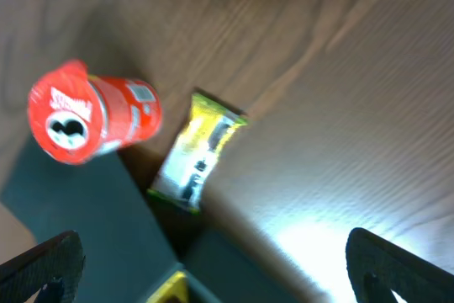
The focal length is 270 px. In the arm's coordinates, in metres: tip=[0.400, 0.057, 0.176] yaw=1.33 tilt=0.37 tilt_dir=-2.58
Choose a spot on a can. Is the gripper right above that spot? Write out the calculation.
Can: at (96, 114)
Spot straight below the gripper: (261, 154)
Error right in the picture ~ -0.112 m
Error up in the picture ~ 0.040 m
Picture right, in the arm's axes = (cos(yaw), sin(yaw)) = (cos(1.33), sin(1.33)) = (0.238, 0.971)
Picture up, in the arm's axes = (-sin(yaw), cos(yaw)) = (-0.971, 0.238)
Move = error right * picture right + error up * picture up = -0.112 * (0.238, 0.971) + 0.040 * (-0.971, 0.238) = (-0.065, -0.099) m
Target = tip + move = (0.400, 0.057) + (-0.065, -0.099) = (0.335, -0.042) m
Distance to move = sqrt((-0.065)**2 + (-0.099)**2) = 0.118 m
Lined up (within 0.02 m)? 0.118 >= 0.02, so no
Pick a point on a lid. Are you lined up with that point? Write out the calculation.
Lid: at (65, 109)
Spot straight below the gripper: (261, 154)
Error right in the picture ~ -0.140 m
Error up in the picture ~ 0.044 m
Picture right, in the arm's axes = (cos(yaw), sin(yaw)) = (cos(1.33), sin(1.33)) = (0.238, 0.971)
Picture up, in the arm's axes = (-sin(yaw), cos(yaw)) = (-0.971, 0.238)
Move = error right * picture right + error up * picture up = -0.140 * (0.238, 0.971) + 0.044 * (-0.971, 0.238) = (-0.076, -0.125) m
Target = tip + move = (0.400, 0.057) + (-0.076, -0.125) = (0.324, -0.068) m
Distance to move = sqrt((-0.076)**2 + (-0.125)**2) = 0.146 m
Lined up (within 0.02 m)? 0.146 >= 0.02, so no
